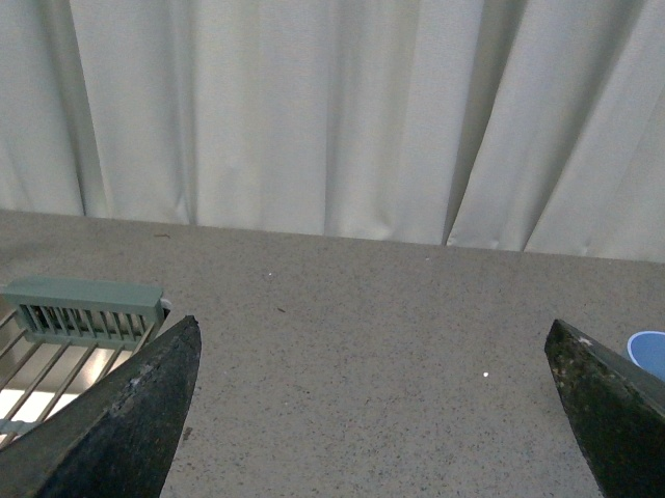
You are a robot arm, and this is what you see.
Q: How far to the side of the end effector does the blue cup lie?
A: 26.0cm right
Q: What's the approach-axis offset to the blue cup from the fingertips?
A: 18.7cm
